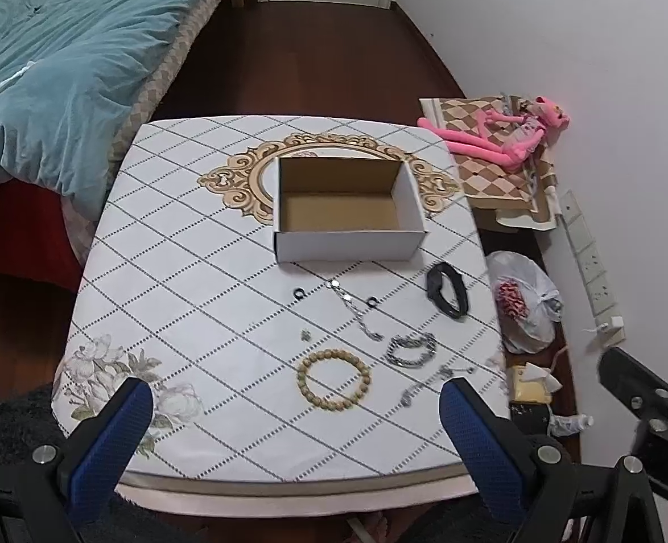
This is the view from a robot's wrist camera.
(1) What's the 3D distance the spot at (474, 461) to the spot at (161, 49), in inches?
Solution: 35 in
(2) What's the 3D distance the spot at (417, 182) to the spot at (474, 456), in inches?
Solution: 20 in
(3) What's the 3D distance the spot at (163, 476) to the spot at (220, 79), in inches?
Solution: 61 in
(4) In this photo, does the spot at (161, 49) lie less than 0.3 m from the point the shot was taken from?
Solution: no
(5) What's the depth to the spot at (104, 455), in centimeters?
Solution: 7 cm
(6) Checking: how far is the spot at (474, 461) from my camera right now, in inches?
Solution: 3 in
